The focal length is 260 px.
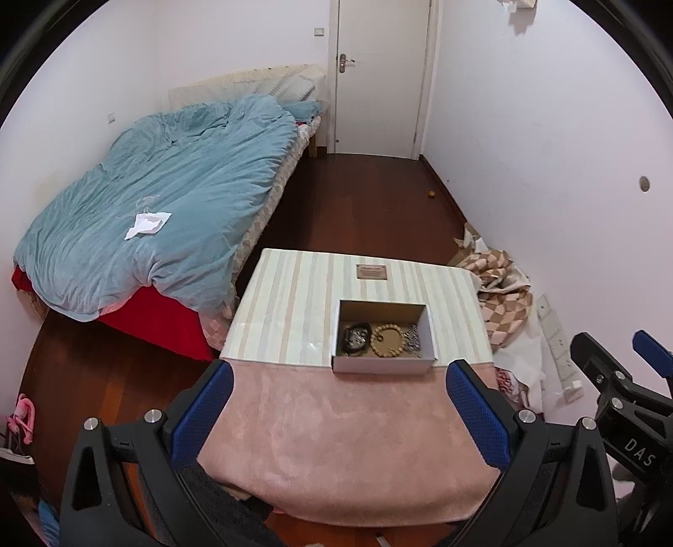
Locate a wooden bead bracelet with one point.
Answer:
(389, 340)

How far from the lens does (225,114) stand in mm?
1459

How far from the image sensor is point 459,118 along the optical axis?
1.390m

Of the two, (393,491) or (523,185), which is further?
(523,185)

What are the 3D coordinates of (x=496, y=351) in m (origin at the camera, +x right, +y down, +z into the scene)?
(0.586, 0.244, 0.807)

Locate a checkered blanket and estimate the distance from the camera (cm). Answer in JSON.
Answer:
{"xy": [501, 295], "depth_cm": 88.0}

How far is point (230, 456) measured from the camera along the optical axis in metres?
0.338

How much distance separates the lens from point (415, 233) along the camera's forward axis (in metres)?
1.507

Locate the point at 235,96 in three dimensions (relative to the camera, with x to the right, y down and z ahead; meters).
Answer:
(-0.913, -1.687, 1.710)

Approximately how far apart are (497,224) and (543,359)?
727 mm

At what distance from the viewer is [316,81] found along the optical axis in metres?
1.662

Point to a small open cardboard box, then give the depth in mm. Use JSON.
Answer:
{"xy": [427, 333], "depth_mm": 460}

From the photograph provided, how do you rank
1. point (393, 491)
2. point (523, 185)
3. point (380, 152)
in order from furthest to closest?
point (380, 152)
point (523, 185)
point (393, 491)

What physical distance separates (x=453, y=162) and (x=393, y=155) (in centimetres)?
87.5

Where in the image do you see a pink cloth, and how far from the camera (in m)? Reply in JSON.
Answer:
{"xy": [337, 438], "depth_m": 0.378}

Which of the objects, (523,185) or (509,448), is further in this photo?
(523,185)

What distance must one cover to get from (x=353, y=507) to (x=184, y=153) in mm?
1506

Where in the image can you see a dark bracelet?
[356,339]

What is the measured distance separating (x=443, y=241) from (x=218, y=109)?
6.054 ft

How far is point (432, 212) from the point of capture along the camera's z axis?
5.522 ft

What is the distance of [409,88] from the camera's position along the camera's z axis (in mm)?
1773

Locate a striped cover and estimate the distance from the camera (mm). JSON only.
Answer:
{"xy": [290, 303], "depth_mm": 564}

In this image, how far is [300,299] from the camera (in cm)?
57.3
